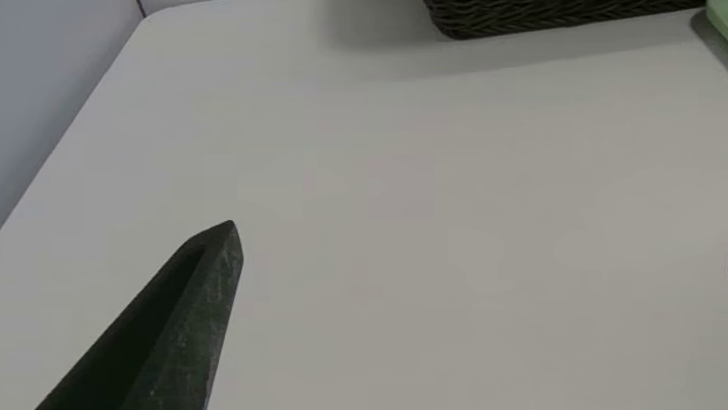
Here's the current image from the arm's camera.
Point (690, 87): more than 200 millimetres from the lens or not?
Yep
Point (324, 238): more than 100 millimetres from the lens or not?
Yep
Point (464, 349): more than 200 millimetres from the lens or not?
Yep
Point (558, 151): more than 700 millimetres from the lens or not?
Nope
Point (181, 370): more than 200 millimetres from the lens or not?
Nope
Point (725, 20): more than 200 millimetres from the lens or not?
Yep
